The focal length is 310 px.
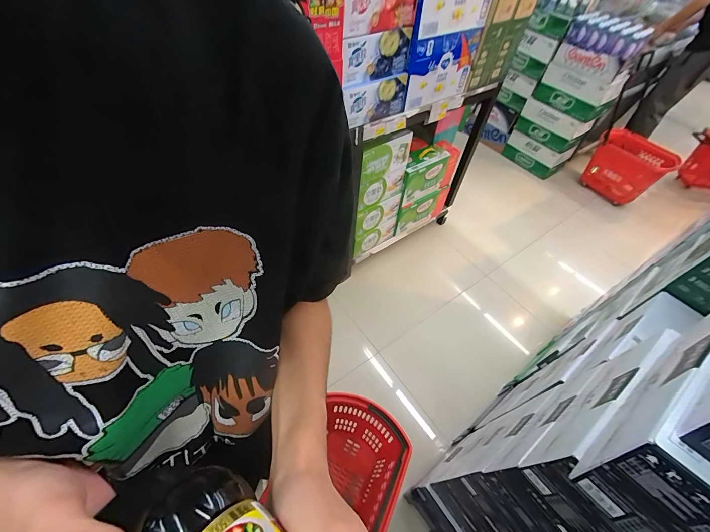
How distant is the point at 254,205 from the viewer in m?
0.224

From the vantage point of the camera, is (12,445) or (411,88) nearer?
(12,445)

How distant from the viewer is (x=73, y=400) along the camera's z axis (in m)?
0.206

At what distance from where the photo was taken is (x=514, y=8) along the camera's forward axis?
3.198 feet

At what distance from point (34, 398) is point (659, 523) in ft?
1.631

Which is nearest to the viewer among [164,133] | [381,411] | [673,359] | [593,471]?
[164,133]

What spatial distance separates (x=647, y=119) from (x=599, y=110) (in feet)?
1.407

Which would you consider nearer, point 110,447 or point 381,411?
point 110,447

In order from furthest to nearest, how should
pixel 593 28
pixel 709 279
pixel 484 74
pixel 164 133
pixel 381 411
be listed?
1. pixel 593 28
2. pixel 484 74
3. pixel 381 411
4. pixel 709 279
5. pixel 164 133

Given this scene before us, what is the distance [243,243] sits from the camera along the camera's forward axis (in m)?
0.240

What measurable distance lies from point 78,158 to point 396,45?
0.943 meters

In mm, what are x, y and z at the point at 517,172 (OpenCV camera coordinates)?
(1069, -616, 2029)

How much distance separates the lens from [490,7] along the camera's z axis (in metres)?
0.938

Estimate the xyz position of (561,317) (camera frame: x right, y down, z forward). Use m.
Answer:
(0.972, 0.244, 1.450)

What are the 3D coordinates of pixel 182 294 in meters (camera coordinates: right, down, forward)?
(-0.129, 0.021, 0.231)

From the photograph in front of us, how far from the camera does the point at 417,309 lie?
1823 mm

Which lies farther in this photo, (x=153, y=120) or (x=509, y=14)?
(x=509, y=14)

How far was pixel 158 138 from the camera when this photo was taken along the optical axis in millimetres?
173

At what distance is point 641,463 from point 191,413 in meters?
0.402

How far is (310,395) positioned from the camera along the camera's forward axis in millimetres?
267

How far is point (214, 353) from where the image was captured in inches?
10.90

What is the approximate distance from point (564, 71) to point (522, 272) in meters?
1.066

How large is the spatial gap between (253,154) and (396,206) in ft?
4.114
